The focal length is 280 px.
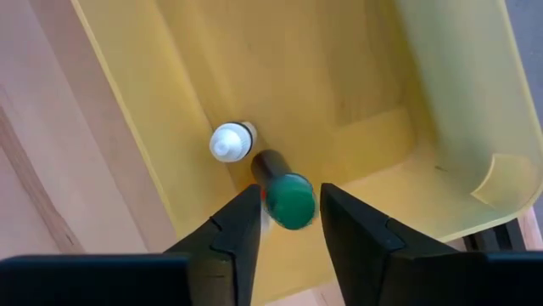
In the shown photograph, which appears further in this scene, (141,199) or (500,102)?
(141,199)

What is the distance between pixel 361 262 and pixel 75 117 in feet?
0.570

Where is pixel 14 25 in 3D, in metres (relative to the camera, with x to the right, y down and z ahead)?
(-0.145, -0.072, 0.156)

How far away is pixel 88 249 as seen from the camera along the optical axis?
0.175 meters

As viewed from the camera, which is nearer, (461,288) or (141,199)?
(461,288)

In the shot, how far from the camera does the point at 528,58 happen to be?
145mm

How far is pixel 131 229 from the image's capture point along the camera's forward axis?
17.2 cm

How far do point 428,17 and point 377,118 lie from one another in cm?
5.4

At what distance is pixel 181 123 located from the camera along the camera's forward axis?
0.136 metres

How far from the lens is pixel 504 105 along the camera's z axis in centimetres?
9.6

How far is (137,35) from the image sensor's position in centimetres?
12.4

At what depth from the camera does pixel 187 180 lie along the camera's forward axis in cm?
11.9

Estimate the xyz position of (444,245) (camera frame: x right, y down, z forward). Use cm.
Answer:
(4.1, 2.1, 6.3)

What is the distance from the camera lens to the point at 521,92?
3.51 inches

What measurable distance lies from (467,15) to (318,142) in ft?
0.281

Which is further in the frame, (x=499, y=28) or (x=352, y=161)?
(x=352, y=161)

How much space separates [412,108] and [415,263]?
4.70 inches
